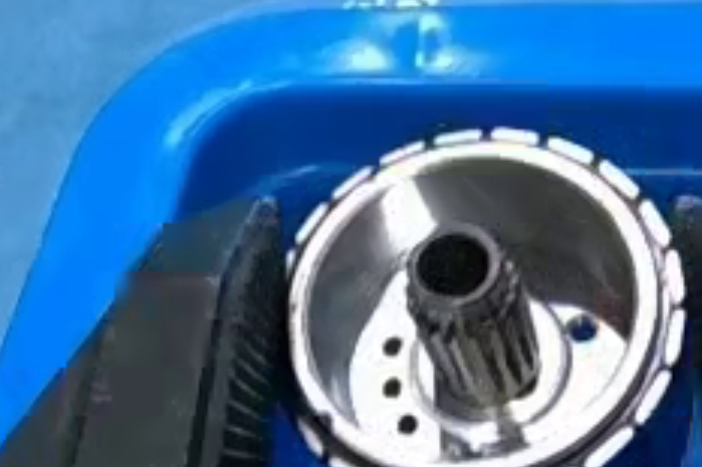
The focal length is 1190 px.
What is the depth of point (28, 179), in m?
0.193
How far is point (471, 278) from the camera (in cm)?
9.2
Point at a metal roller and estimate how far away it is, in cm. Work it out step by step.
Position in the image: (486, 284)
Endpoints: (295, 367), (683, 345)
Size in pixels = sqrt((683 - 295)**2 + (367 - 345)**2) = 389 px
Physical size ~ 3.0 cm
Depth = focal length * physical size / size in pixels = 1190 * 3.0 / 389 = 9.2 cm
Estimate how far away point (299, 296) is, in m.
0.096
